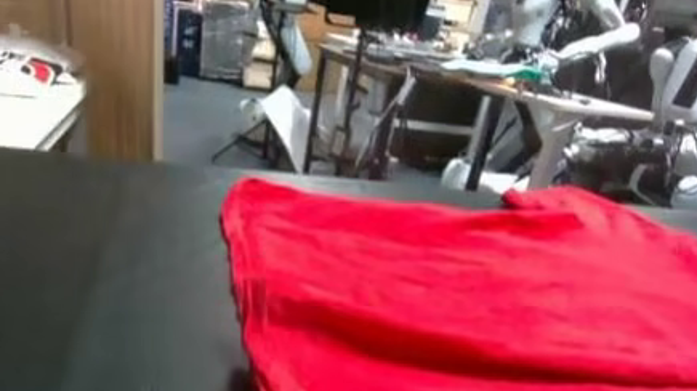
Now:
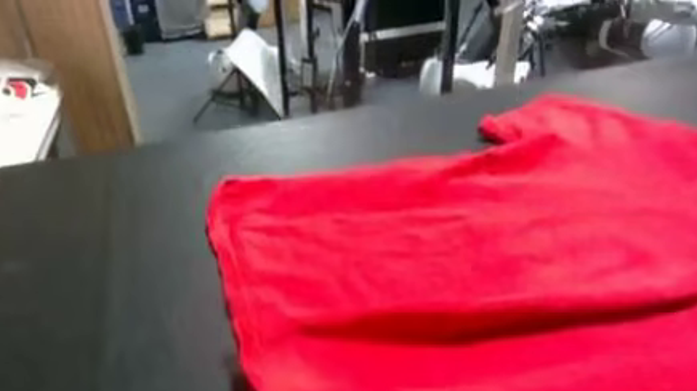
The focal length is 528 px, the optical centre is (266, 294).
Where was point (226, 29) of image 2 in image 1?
[265, 82]
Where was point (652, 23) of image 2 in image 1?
[689, 179]
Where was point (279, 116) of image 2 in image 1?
[299, 173]
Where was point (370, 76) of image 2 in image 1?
[394, 160]
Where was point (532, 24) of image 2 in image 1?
[568, 151]
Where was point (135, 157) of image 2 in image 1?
[151, 171]
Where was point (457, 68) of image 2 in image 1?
[484, 172]
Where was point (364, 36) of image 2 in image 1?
[396, 121]
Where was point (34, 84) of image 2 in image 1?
[59, 71]
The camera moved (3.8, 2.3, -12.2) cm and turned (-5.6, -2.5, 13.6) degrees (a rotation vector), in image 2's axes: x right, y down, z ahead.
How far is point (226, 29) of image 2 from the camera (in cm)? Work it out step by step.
Same point in image 1: (265, 82)
Lens distortion: small
With the camera's turn undone = (265, 82) rotated by (5.6, 2.5, -13.6) degrees = (230, 24)
Disparity in y = 24 − 29 = -5 px, too small to triangulate
Depth ≈ 552.0 cm
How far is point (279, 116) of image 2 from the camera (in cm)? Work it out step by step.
Same point in image 1: (299, 173)
Lens distortion: small
With the camera's turn undone = (299, 173) rotated by (5.6, 2.5, -13.6) degrees = (287, 110)
Disparity in x = 287 − 279 = 8 px, too small to triangulate
Depth ≈ 321.7 cm
